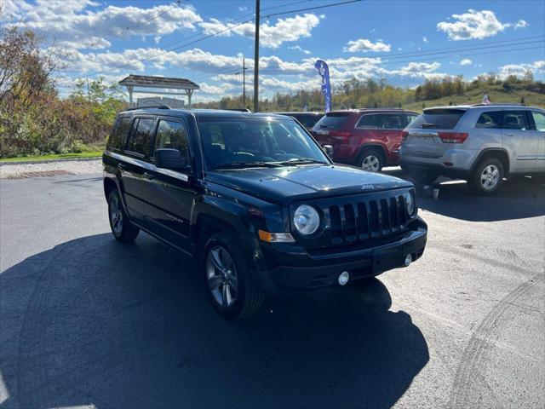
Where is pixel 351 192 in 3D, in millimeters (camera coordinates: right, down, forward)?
(660, -96, 3711)

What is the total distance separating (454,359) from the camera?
3424 mm

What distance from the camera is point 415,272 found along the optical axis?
5.33 metres

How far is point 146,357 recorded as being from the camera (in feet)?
11.2

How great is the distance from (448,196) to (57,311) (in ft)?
27.4

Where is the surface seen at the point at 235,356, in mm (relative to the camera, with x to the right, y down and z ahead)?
(-286, 1176, 3424)

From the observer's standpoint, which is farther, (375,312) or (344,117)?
(344,117)

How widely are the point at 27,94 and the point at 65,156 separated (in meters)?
6.23

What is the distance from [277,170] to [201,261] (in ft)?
3.74

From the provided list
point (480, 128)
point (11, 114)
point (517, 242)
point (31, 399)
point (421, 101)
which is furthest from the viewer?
point (421, 101)

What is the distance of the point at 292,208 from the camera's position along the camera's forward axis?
11.3 feet

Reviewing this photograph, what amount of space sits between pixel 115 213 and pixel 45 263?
1316mm

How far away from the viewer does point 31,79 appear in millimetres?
21297

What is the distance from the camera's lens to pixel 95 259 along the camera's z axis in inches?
225

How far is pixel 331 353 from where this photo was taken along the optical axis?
3.49 meters

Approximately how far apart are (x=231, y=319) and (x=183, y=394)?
3.46ft

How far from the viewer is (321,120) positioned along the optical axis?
42.7 feet

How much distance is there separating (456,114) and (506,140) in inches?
49.3

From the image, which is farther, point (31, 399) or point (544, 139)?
point (544, 139)

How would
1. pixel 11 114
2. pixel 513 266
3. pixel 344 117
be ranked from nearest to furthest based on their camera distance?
pixel 513 266, pixel 344 117, pixel 11 114

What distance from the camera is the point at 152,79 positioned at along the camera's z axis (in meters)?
29.3

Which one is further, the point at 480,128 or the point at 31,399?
the point at 480,128

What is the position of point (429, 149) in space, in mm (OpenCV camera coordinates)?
(3463, -1211, 9758)
